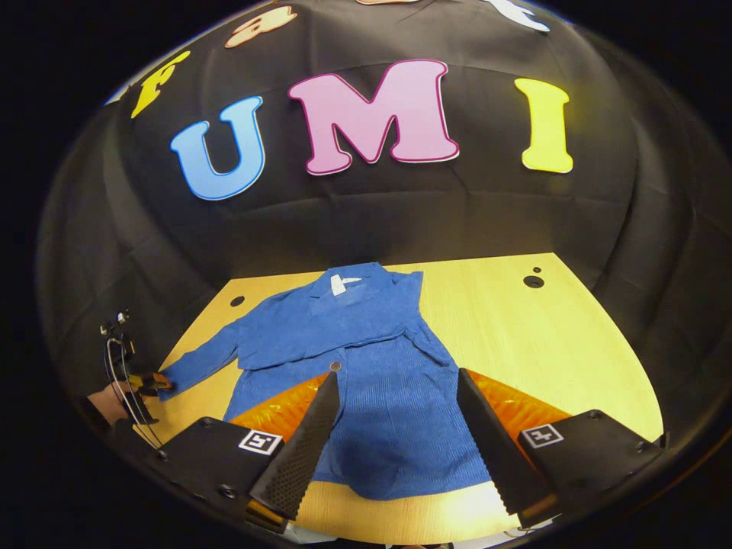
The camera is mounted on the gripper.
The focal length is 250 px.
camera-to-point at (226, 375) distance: 41.6 cm
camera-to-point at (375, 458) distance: 23.4 cm
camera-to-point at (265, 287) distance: 72.9 cm
